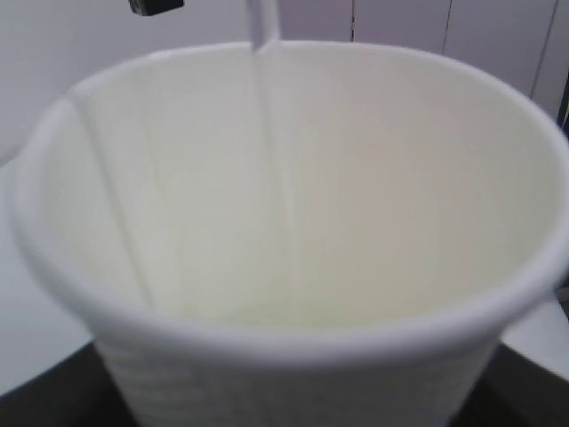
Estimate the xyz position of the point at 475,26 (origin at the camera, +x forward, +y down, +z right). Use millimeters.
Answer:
(2066, -809, 892)

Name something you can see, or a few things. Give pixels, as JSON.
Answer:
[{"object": "paper cup", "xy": [294, 214]}]

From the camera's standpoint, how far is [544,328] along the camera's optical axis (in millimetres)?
308

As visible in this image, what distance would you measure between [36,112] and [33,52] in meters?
0.078

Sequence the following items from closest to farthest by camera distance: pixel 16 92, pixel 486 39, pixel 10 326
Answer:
pixel 10 326 < pixel 16 92 < pixel 486 39

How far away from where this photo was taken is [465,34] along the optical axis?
208.3 centimetres

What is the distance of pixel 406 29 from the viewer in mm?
2045

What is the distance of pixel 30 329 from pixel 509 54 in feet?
7.807

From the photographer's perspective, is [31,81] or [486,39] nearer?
[31,81]

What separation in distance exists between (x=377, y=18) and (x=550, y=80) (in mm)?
990

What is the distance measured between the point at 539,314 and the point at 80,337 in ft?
1.076

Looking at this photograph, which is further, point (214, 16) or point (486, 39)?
point (486, 39)

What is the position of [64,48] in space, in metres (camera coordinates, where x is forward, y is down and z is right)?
(0.617, -0.210, -0.308)

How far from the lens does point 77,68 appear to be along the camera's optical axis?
642 mm

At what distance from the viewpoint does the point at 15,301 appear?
1.116 feet

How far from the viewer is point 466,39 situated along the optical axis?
6.876 feet

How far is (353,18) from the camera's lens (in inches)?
77.70

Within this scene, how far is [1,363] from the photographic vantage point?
0.293 m
